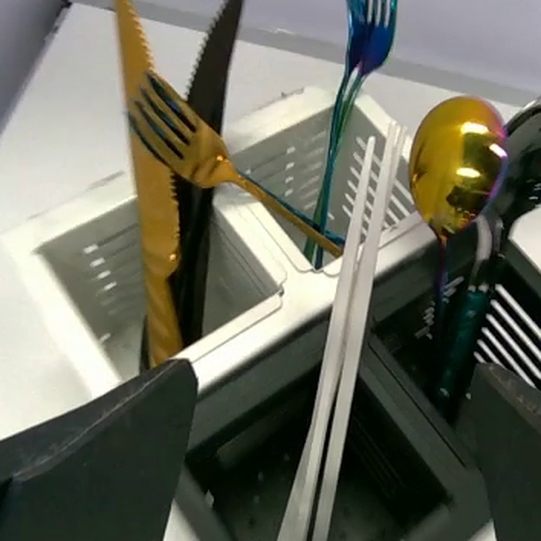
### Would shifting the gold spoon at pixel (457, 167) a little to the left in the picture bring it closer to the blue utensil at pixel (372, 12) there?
yes

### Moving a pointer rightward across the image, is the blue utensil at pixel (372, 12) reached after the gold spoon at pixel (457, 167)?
no

